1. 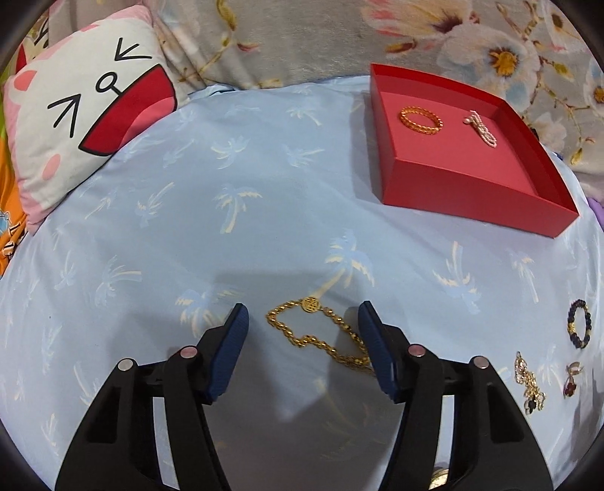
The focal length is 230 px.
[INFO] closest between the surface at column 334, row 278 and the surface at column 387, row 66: surface at column 334, row 278
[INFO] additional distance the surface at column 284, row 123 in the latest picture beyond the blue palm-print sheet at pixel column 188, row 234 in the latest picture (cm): 8
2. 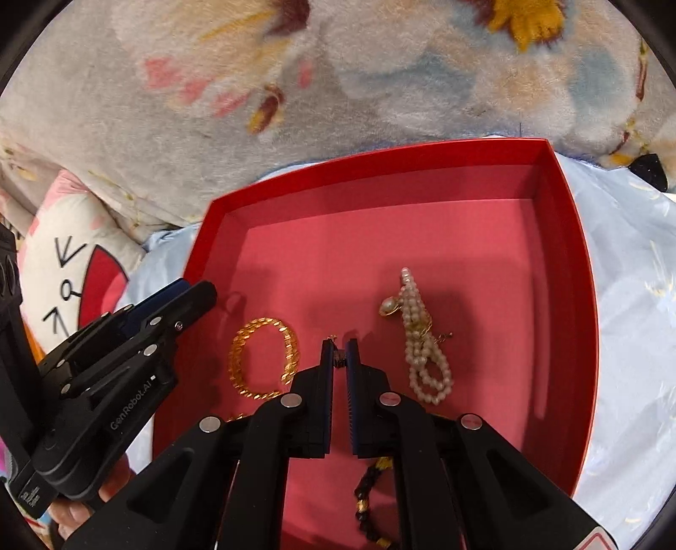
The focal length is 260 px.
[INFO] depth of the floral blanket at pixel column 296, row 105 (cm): 16
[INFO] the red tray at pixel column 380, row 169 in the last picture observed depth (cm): 14
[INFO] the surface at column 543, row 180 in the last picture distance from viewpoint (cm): 10
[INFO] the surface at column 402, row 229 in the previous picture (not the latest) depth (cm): 16
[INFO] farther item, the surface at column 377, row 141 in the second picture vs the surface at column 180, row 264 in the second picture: surface at column 180, row 264 in the second picture
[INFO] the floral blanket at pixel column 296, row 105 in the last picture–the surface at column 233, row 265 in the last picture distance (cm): 14
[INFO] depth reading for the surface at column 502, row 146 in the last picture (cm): 10
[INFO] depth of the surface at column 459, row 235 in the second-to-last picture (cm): 16
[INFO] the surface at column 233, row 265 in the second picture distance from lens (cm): 22
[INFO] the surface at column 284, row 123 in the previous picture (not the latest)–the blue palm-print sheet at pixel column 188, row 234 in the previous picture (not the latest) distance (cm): 17
